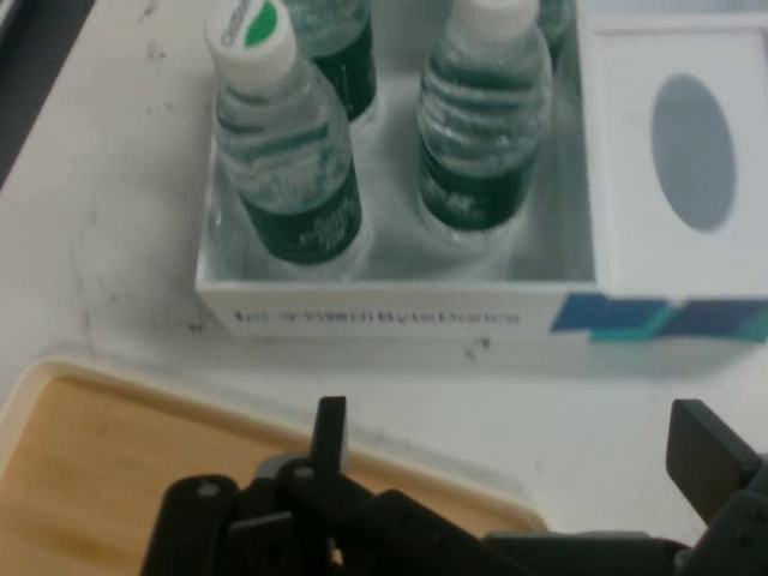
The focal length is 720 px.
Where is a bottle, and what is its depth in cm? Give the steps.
Position in the image: (281, 126)
Endpoints: (219, 149), (348, 128)
Apparent size = sqrt((348 - 219)**2 + (149 - 128)**2) = 131 px
True size ~ 5.7 cm
Distance = focal length * true size / apparent size = 720 * 5.7 / 131 = 31.3 cm
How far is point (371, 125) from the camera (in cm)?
45.3
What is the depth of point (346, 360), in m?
0.399
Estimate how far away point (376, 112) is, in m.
0.454
